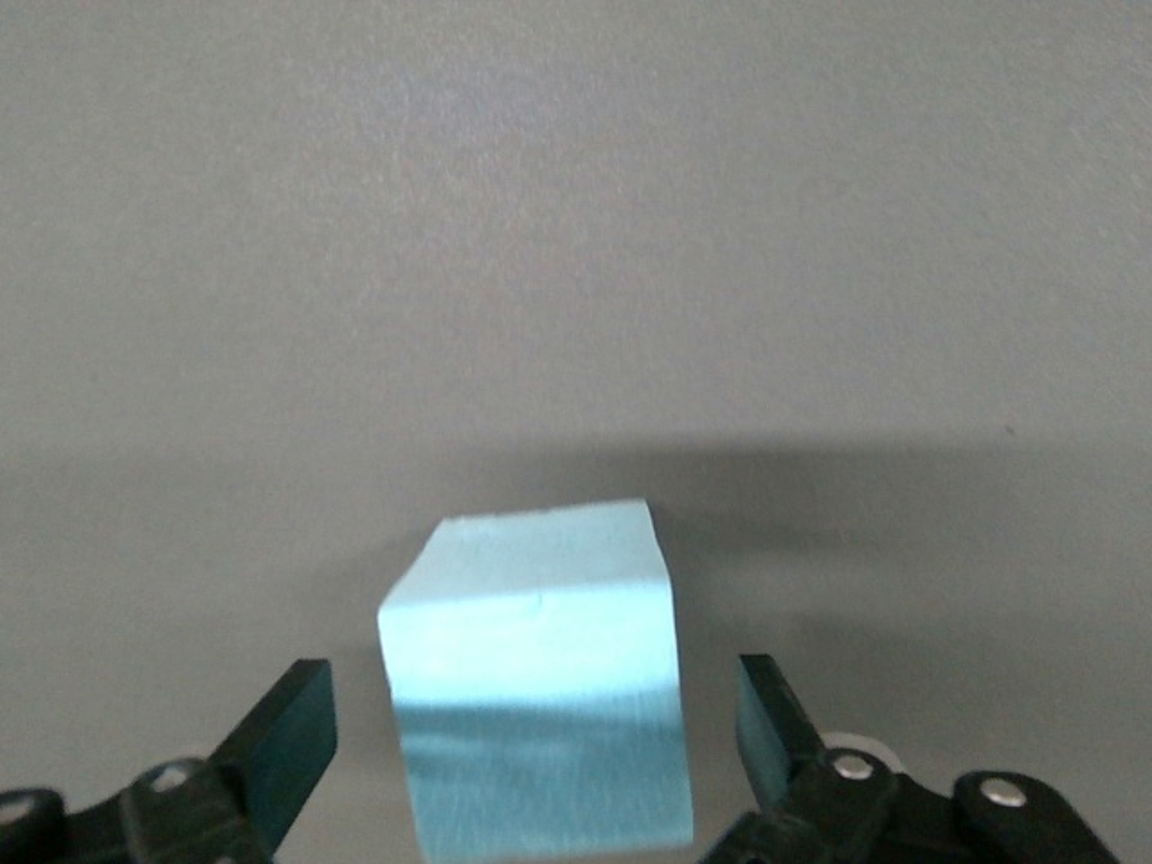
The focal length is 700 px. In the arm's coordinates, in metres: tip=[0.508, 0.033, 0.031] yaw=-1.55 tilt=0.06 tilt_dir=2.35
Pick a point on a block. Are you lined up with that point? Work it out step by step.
Block: pixel (537, 701)
Spot straight below the gripper: (537, 703)
Gap right in the picture: about 0.003 m
Gap up in the picture: about 0.015 m
Picture right, in the arm's axes = (cos(yaw), sin(yaw)) = (cos(-1.55), sin(-1.55)) = (0.021, -1.000)
Picture up, in the arm's axes = (-sin(yaw), cos(yaw)) = (1.000, 0.021)
Move = gap right * picture right + gap up * picture up = 0.003 * (0.021, -1.000) + 0.015 * (1.000, 0.021) = (0.015, -0.003) m
Target = tip + move = (0.508, 0.033) + (0.015, -0.003) = (0.523, 0.030) m
Distance to move = sqrt(0.015^2 + (-0.003)^2) = 0.015 m
Lined up (within 0.02 m)? 0.015 < 0.02, so yes
